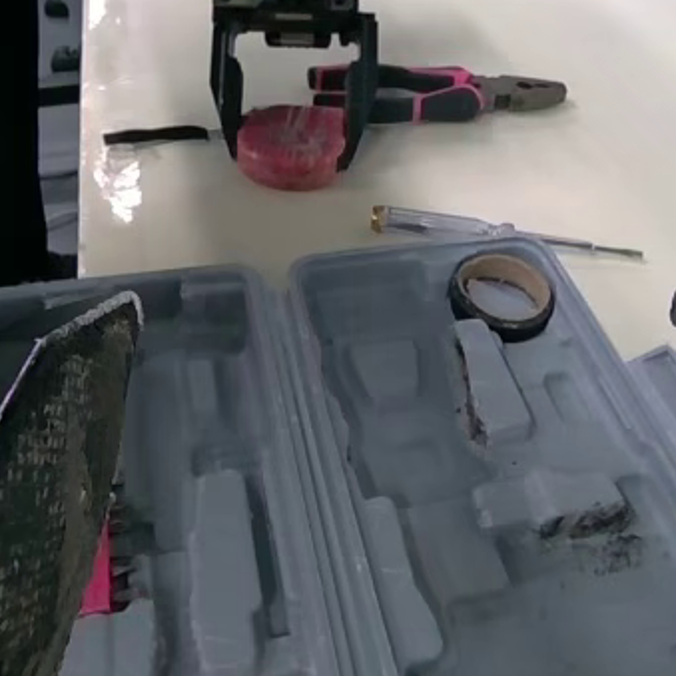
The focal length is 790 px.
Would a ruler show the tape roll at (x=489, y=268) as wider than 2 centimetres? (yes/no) Yes.
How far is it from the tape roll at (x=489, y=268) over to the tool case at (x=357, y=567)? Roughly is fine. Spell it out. Fifteen centimetres.
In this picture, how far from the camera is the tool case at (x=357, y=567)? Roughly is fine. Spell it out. Twenty-three centimetres.
